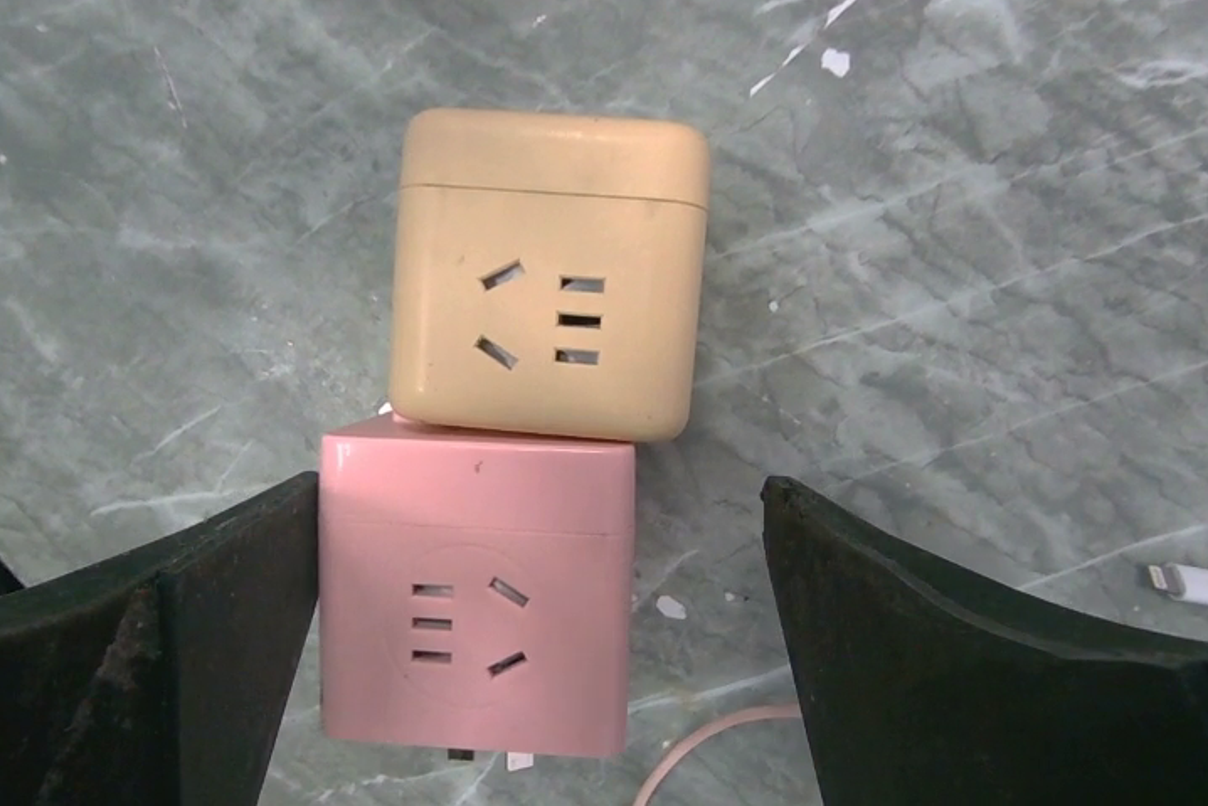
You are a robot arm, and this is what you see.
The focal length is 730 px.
> Interpolating halfway from the beige cube @ (547, 276) toward the white connector, is the new point to the left or right of where you started?
right
> If the photo were rotated 90 degrees clockwise, would the white connector appear below or above the pink cube @ (476, 588)?
below
> If the photo were a map with north at the top, would the white connector be south of the beige cube @ (547, 276)?
yes
